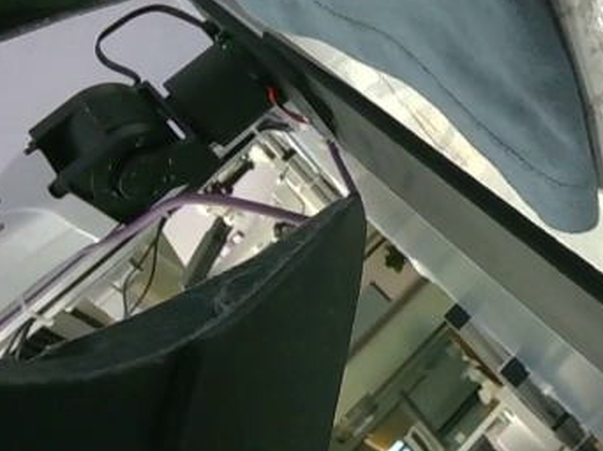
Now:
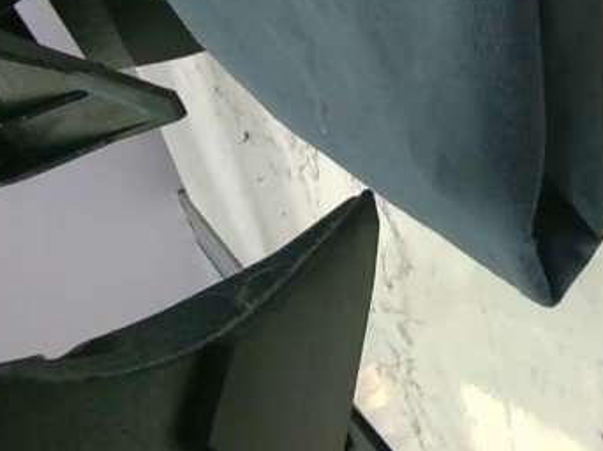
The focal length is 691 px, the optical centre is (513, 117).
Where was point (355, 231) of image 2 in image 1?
on the gripper
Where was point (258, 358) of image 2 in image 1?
on the gripper
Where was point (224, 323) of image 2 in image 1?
on the gripper
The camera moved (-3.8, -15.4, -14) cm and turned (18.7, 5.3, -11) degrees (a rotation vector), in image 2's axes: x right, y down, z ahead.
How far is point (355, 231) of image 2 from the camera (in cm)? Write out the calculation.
In image 1: it moves with the camera, so can't triangulate
Depth by eye ≈ 12.6 cm
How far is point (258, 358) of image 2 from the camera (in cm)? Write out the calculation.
In image 1: it moves with the camera, so can't triangulate
Depth by eye ≈ 8.0 cm
